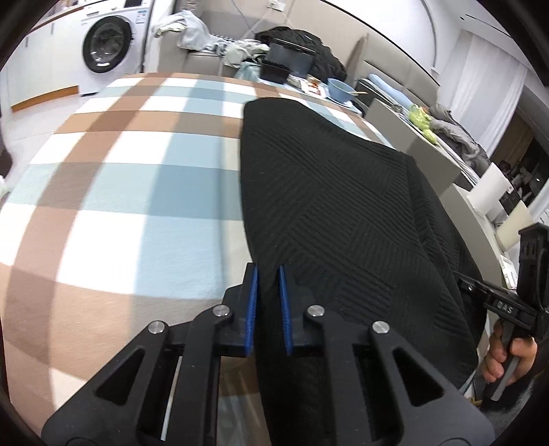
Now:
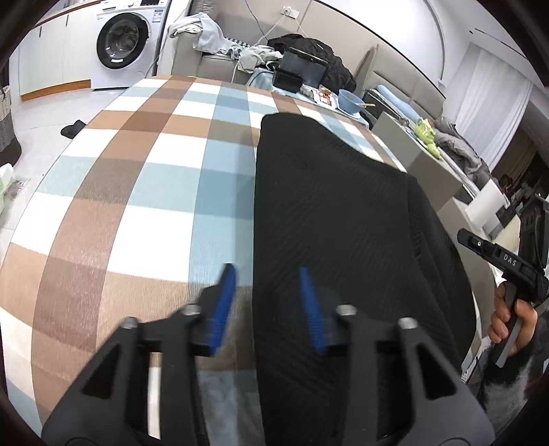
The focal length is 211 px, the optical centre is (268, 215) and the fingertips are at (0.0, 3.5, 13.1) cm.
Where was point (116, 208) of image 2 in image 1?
[70, 214]
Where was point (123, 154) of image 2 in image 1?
[84, 157]
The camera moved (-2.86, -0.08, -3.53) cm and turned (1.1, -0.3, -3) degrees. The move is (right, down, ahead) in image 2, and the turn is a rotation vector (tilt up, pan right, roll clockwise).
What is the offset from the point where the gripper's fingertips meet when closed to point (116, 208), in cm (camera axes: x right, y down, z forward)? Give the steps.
Same point in image 1: (70, 214)
Lens distortion: too large to triangulate
Depth by eye ≈ 15.5 cm
Right of the camera ≈ -13.7 cm
Down from the camera ≈ -0.6 cm
From the fingertips = (right, down, depth) - fingertips = (-13.7, -0.6, 15.5) - (0.0, 3.5, 13.1) = (-13.7, -4.1, 2.4) cm
Between the fingers? no
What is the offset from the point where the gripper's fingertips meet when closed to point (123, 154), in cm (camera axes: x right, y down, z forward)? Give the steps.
Same point in image 1: (84, 157)
Lens distortion: too large to triangulate
Depth by eye ≈ 19.6 cm
Right of the camera ≈ -16.8 cm
Down from the camera ≈ -7.0 cm
From the fingertips = (right, down, depth) - fingertips = (-16.8, -7.0, 19.6) - (0.0, 3.5, 13.1) = (-16.8, -10.5, 6.5) cm
Between the fingers? no
